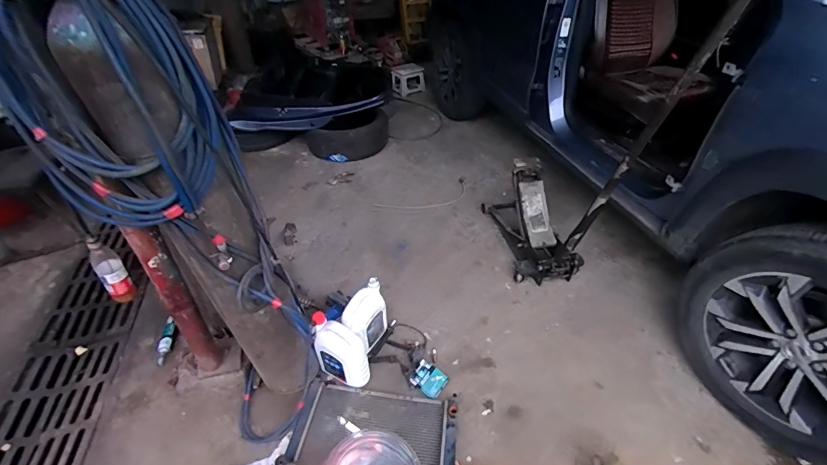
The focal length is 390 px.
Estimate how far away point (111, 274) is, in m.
1.035
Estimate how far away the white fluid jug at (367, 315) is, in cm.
152.8
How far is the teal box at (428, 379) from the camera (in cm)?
146.2
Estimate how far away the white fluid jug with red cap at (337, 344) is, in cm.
140.9
